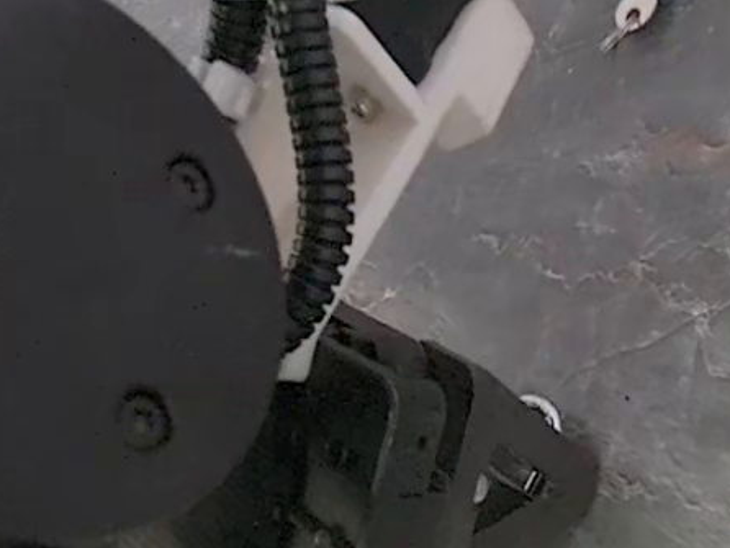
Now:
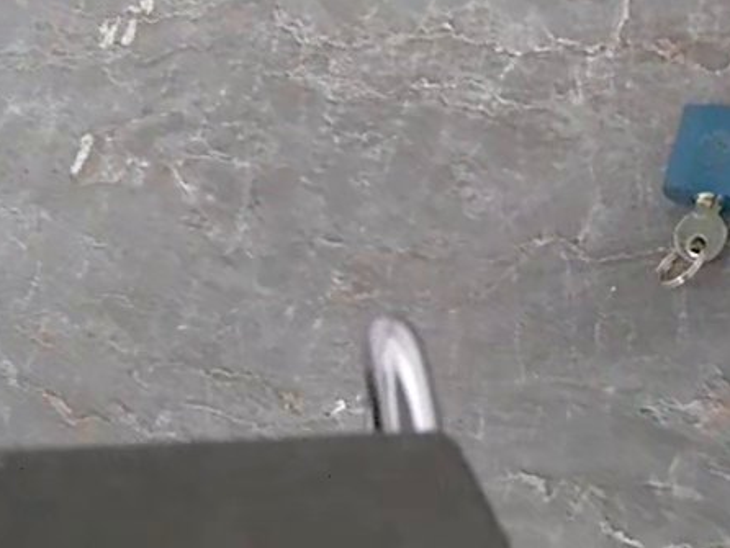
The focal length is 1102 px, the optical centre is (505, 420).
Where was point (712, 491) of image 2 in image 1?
[624, 223]
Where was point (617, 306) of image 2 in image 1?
[572, 84]
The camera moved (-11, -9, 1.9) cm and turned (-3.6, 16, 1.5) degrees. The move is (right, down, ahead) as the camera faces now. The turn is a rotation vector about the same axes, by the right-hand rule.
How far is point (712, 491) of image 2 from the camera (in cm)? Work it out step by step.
Same point in image 1: (624, 223)
Lens distortion: small, but non-square pixels can throw off triangulation
Estimated depth ≈ 29.1 cm
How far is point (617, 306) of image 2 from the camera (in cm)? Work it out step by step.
Same point in image 1: (572, 84)
Lens distortion: small, but non-square pixels can throw off triangulation
Estimated depth ≈ 31.5 cm
